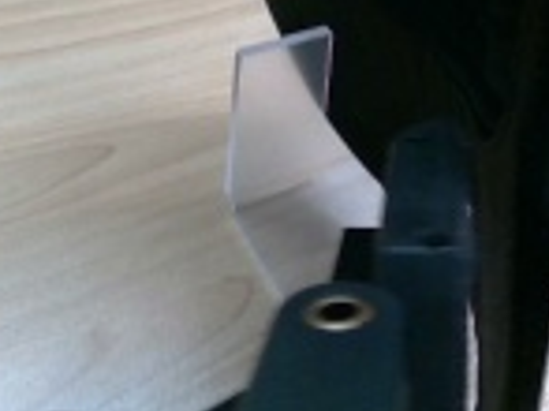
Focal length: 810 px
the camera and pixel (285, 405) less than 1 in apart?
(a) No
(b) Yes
a
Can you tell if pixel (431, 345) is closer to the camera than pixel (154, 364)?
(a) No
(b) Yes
b
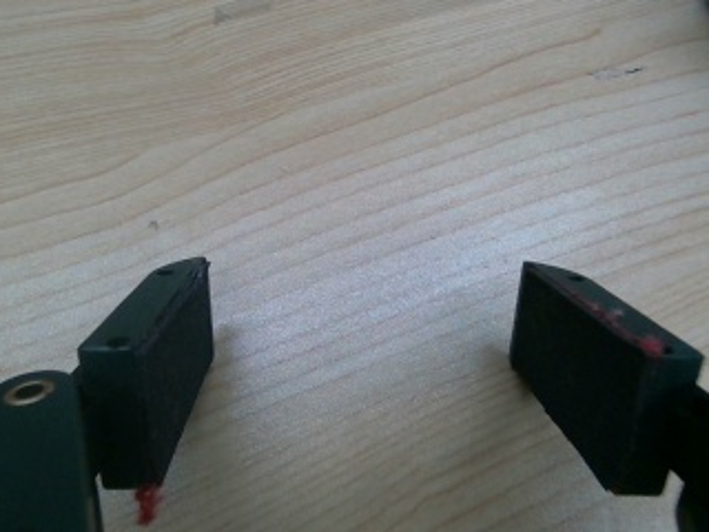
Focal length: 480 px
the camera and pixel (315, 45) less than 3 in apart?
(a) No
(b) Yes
a
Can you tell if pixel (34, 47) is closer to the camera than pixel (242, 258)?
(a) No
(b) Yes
a
